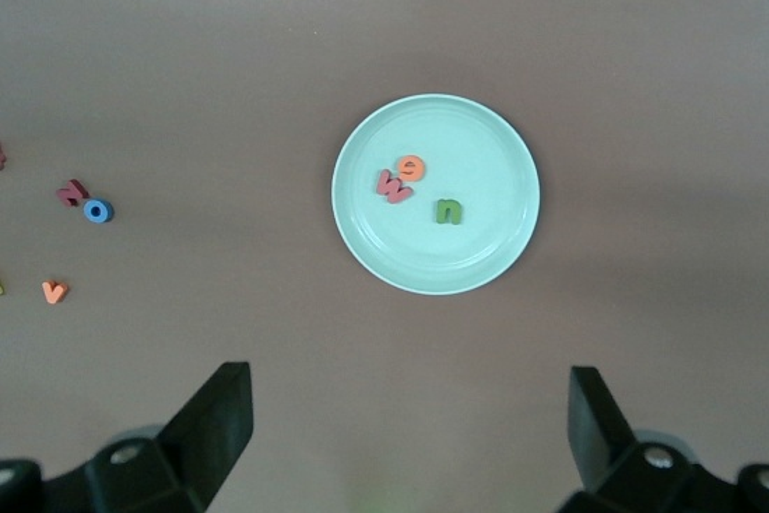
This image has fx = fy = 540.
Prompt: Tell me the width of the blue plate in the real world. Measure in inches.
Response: 7.8in.

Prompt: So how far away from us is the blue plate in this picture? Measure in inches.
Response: 20.7in.

